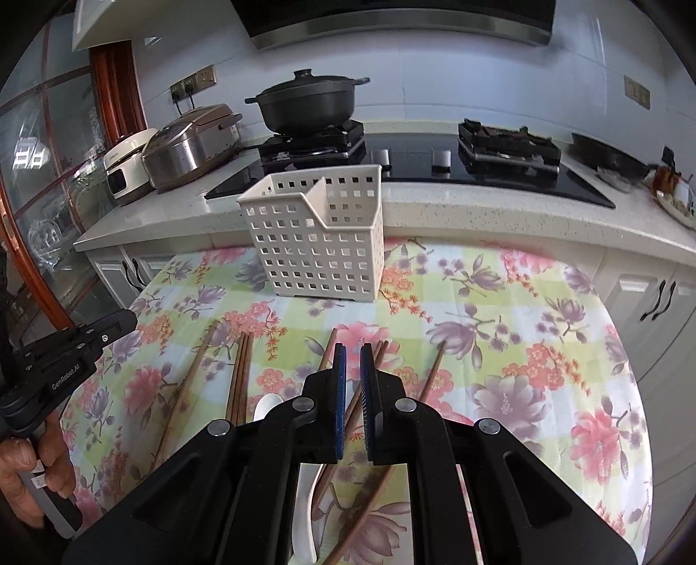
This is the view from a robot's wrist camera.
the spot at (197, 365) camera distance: 283 millimeters
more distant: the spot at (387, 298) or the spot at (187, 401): The spot at (387, 298)
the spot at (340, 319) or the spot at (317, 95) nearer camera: The spot at (340, 319)
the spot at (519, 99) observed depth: 575 millimeters
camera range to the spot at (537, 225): 293 millimeters
